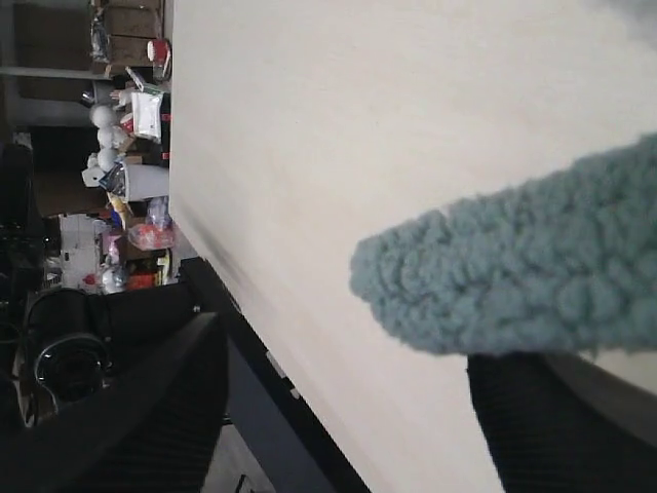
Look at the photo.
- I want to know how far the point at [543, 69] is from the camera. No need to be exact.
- The depth is 0.2 m.
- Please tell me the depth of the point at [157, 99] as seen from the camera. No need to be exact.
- Approximately 3.6 m.
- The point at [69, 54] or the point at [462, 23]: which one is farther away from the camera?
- It's the point at [69, 54].
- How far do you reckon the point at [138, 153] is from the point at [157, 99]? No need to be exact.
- The distance is about 0.6 m.
